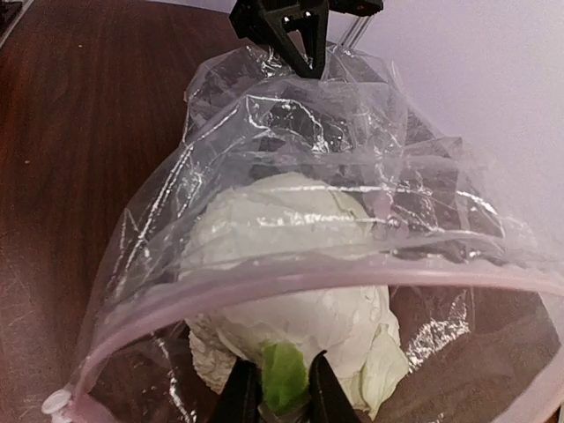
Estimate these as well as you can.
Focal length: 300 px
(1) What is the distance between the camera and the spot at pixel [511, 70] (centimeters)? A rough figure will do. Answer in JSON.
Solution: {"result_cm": 41}
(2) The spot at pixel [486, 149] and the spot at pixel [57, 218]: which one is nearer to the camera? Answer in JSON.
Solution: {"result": "spot at pixel [57, 218]"}
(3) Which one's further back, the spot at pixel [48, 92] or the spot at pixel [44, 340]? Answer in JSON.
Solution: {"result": "spot at pixel [48, 92]"}
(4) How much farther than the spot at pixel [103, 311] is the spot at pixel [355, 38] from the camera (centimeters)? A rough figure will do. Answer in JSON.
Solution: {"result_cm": 57}
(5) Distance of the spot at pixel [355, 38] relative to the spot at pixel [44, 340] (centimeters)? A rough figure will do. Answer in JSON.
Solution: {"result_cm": 85}
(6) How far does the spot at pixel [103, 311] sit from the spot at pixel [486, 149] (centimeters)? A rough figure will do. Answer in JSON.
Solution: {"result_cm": 62}
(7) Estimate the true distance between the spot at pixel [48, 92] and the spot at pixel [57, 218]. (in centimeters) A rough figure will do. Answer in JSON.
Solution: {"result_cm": 14}
